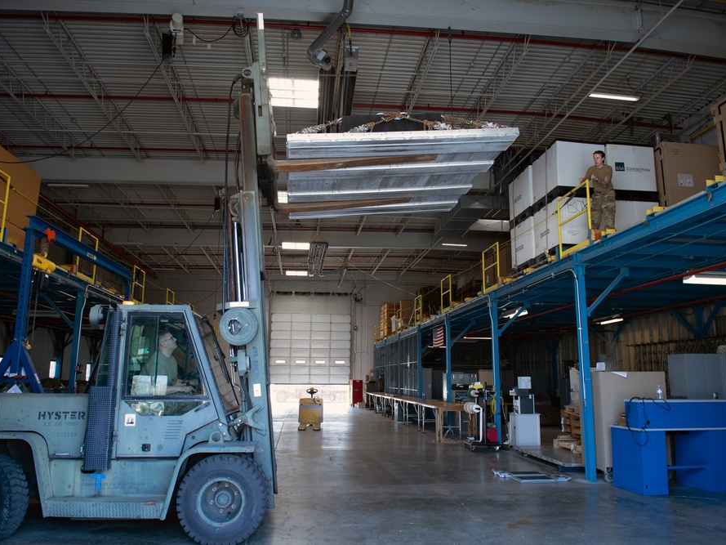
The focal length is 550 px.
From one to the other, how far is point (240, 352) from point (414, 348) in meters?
17.5

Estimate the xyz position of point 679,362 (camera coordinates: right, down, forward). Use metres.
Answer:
(6.12, 1.74, 10.62)

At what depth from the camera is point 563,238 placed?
36.6ft

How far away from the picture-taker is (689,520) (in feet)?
23.9

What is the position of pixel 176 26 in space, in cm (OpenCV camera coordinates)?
(-359, -474, 1064)

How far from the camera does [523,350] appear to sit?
27801 millimetres

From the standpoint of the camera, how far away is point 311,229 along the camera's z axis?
25278 millimetres

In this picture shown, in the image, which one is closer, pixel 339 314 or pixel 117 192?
pixel 117 192

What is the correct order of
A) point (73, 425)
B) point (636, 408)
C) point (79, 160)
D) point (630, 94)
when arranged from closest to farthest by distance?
point (73, 425) → point (636, 408) → point (630, 94) → point (79, 160)

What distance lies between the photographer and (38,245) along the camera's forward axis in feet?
49.4

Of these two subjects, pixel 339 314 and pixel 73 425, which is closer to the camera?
pixel 73 425

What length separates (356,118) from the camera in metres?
7.20

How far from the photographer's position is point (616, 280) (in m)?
10.6

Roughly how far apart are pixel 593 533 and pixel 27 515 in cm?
719

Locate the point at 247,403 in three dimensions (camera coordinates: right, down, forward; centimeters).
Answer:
(-138, 157, 660)

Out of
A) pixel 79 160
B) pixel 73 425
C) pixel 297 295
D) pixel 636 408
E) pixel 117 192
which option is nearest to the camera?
pixel 73 425

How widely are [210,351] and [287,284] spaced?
28.3 m

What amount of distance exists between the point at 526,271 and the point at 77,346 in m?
12.4

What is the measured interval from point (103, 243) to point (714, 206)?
23285 millimetres

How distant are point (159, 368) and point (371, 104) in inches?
411

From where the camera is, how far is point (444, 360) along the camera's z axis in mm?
27073

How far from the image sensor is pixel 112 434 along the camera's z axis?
6.10m

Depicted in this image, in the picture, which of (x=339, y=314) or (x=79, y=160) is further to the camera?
(x=339, y=314)
